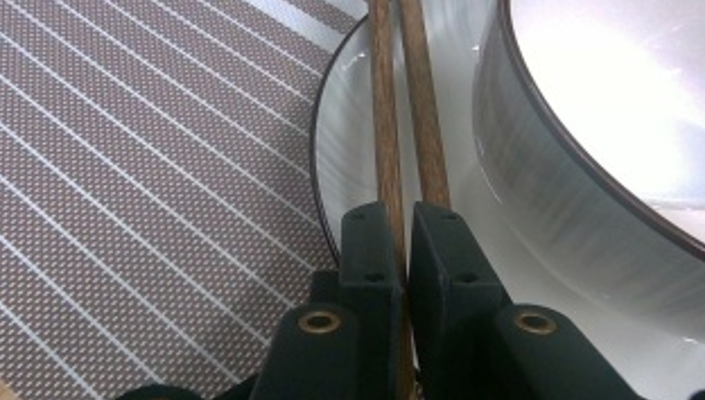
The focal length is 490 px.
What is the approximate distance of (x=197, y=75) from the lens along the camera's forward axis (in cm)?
18.2

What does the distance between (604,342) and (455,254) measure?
80mm

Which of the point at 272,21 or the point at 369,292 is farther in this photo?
the point at 272,21

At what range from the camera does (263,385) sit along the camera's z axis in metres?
0.059

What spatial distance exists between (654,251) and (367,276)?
0.048 m

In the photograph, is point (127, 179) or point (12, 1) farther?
point (12, 1)

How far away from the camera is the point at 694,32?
0.442 feet

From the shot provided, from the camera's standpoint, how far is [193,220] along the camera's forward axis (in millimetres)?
152

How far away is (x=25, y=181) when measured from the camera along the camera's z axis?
0.506 feet

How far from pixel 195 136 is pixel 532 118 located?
0.116 metres

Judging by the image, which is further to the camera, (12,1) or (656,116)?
(12,1)

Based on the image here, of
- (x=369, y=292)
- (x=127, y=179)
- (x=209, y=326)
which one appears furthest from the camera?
(x=127, y=179)

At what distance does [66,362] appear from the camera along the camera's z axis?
0.128m

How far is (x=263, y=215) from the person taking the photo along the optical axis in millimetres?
155

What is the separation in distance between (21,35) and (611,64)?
0.667ft

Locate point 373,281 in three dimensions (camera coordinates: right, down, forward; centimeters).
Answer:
(0.3, 1.3, 7.8)

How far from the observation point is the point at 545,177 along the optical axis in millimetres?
93

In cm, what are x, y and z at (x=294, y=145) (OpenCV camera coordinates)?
(-2.0, -1.8, 16.9)

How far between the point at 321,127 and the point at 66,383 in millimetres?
96

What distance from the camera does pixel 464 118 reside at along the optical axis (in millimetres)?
170

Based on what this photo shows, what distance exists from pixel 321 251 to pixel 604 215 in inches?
3.35

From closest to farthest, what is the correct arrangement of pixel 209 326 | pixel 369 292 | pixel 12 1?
1. pixel 369 292
2. pixel 209 326
3. pixel 12 1

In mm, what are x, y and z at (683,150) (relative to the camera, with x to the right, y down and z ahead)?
(88, -13, 130)
